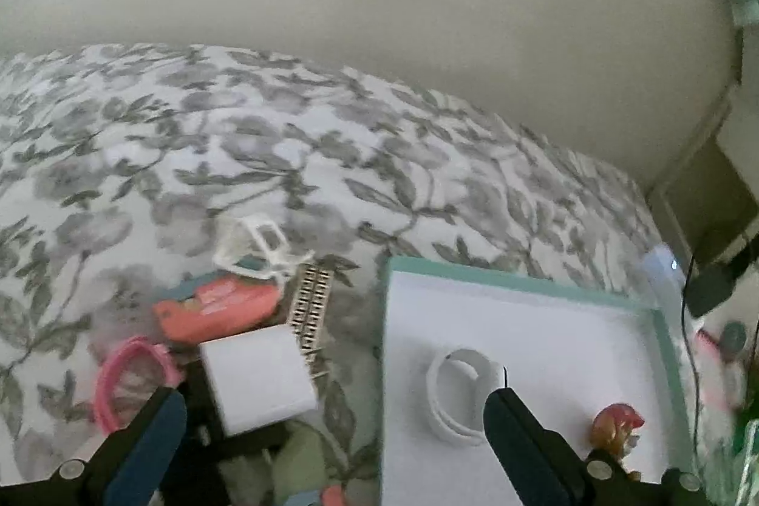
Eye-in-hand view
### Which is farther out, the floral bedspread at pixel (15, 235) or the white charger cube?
floral bedspread

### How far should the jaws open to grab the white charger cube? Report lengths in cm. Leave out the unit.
4.3

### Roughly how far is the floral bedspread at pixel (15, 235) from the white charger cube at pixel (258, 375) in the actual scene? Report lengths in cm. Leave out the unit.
24.6

